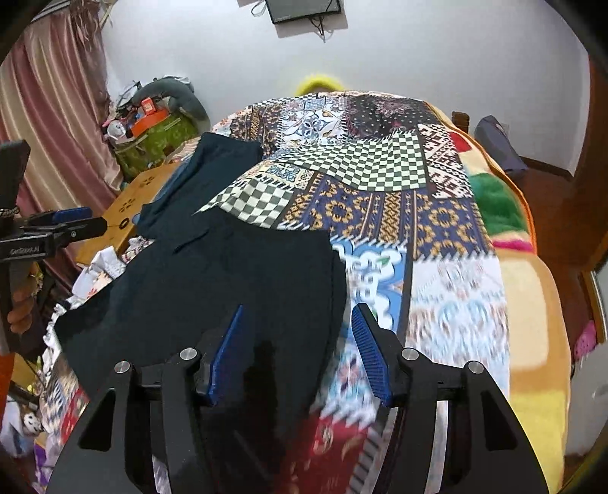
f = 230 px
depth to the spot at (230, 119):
695 millimetres
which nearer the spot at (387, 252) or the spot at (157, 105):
the spot at (387, 252)
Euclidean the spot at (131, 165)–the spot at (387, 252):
1903 millimetres
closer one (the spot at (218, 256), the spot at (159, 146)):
the spot at (218, 256)
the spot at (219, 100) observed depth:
1359 millimetres
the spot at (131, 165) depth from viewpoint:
1393 millimetres
